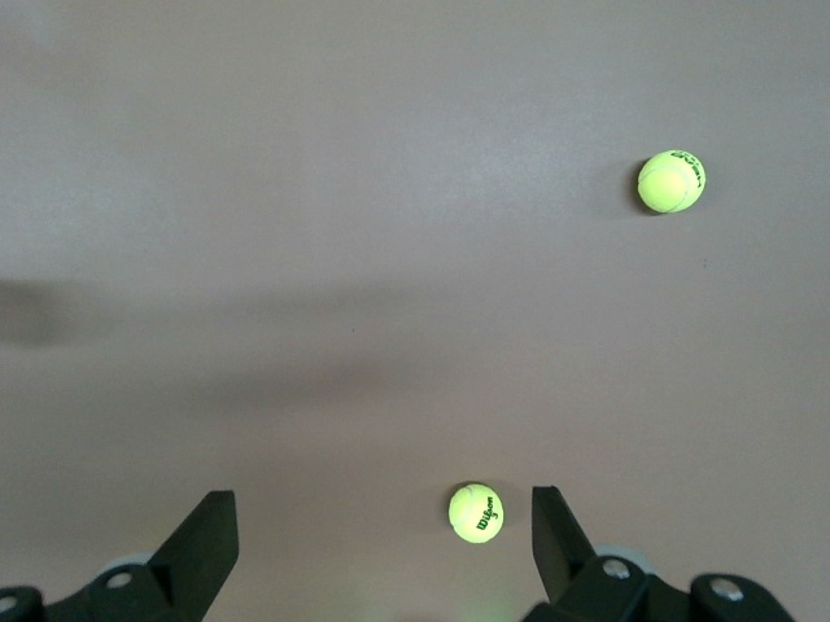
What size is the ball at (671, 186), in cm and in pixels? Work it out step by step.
Physical span ≈ 6.4 cm
Opposite edges: (671, 150), (671, 211)
Apparent span = 211 − 150 = 61 px
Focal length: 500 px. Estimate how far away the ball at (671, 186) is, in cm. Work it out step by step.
Depth = focal length × physical span ÷ apparent span = 500 × 6.4 ÷ 61 = 52.5 cm
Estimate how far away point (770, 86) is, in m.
0.56
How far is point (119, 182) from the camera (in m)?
0.59
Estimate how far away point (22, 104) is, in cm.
57.7
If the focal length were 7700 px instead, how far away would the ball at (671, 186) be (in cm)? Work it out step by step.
Depth = focal length × physical span ÷ apparent span = 7700 × 6.4 ÷ 61 = 807.9 cm
